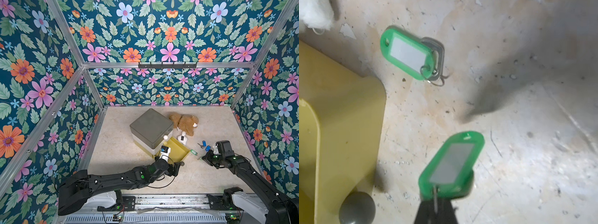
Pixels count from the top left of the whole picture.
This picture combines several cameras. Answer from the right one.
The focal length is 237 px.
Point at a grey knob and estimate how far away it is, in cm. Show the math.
Location: (356, 212)
Edge pixels: (341, 204), (372, 221)
Size in pixels = √((372 − 341)² + (221 − 204)²) = 35 px
Actual size ≈ 2.8 cm
Distance = focal length × actual size / size in pixels = 237 × 2.8 / 35 = 19.0 cm
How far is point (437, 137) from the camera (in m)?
0.167
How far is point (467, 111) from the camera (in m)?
0.149
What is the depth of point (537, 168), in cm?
13.2
